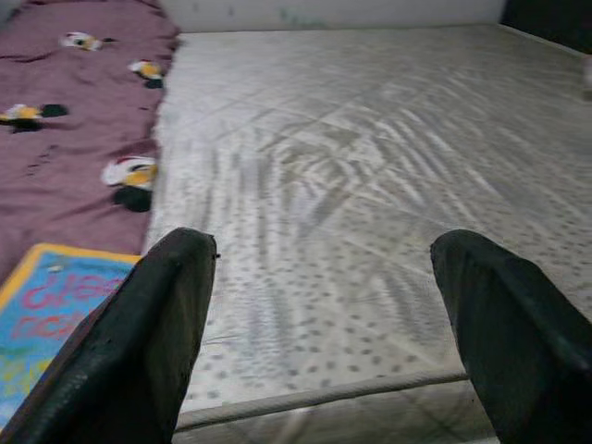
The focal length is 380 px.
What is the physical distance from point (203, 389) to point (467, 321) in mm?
276

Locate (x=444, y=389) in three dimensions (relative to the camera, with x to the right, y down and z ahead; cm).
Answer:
(12.4, 14.2, 31.3)

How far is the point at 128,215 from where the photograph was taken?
464 millimetres

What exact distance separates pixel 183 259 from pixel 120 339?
0.023m

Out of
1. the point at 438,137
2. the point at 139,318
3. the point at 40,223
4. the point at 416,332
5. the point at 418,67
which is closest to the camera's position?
the point at 139,318

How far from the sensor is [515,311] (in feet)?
0.221

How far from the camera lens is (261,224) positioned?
0.473m

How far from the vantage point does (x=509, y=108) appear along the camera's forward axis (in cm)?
78.5

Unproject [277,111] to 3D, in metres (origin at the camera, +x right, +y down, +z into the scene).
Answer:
(-0.036, -0.213, 0.753)

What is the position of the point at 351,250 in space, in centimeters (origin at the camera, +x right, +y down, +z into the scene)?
(6.4, 3.6, 43.5)

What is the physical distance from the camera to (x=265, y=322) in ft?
1.177

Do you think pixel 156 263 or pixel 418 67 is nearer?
pixel 156 263

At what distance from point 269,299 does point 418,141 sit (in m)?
0.421

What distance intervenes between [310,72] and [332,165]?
45.1cm

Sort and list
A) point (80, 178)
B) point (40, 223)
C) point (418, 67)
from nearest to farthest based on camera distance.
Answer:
point (40, 223), point (80, 178), point (418, 67)

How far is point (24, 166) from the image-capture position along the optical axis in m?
0.543

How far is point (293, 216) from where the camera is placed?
0.485 metres

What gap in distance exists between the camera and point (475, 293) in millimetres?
82

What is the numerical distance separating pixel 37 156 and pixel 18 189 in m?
0.094

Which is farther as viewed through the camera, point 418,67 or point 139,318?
point 418,67

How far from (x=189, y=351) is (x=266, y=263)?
338 millimetres

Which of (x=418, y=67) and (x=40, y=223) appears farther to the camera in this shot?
(x=418, y=67)

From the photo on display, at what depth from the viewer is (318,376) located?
317 millimetres
